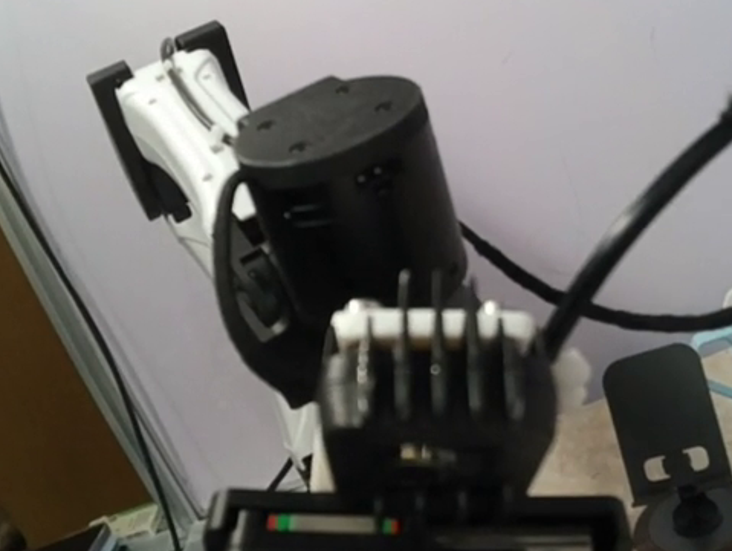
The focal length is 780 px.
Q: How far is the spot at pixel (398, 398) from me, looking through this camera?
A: about 11.0cm
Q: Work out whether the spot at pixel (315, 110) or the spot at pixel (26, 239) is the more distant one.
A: the spot at pixel (26, 239)
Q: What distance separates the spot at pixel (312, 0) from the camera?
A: about 66.1cm
